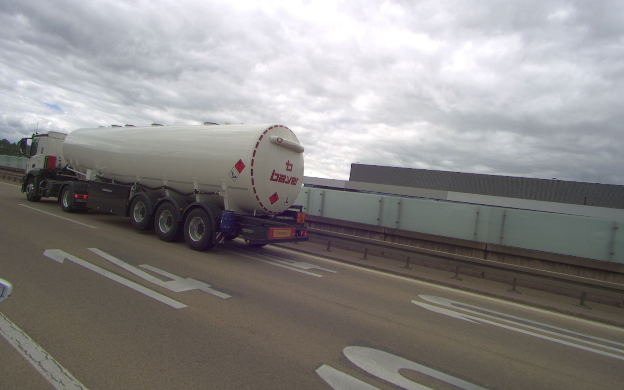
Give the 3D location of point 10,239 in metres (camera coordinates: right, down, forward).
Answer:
(-6.23, 0.71, 6.59)

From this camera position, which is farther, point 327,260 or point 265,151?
point 327,260

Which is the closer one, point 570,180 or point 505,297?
point 505,297

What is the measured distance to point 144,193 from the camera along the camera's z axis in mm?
9577

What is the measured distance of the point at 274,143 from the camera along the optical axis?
7.22 m

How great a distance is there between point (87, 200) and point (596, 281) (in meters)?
14.9

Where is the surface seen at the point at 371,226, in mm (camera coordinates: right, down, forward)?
(1972, 729, 10924)

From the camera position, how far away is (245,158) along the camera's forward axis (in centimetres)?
751

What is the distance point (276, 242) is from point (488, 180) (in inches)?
2629

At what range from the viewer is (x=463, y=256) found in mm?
8261

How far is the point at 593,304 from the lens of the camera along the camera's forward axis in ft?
25.3

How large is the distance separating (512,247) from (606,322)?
2.80 meters

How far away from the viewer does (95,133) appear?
11990 mm

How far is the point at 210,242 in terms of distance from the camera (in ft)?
26.0

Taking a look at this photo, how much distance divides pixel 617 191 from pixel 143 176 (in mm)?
73551

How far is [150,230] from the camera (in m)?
9.00

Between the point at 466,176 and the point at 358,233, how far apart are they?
6180 cm

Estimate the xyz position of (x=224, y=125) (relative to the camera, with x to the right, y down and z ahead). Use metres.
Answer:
(-2.51, -2.13, 9.06)

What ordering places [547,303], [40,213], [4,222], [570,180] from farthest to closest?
[570,180]
[40,213]
[4,222]
[547,303]

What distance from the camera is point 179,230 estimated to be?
8.61 metres

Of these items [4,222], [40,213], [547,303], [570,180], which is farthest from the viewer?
[570,180]

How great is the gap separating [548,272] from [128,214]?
1127cm

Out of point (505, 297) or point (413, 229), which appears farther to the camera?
point (413, 229)
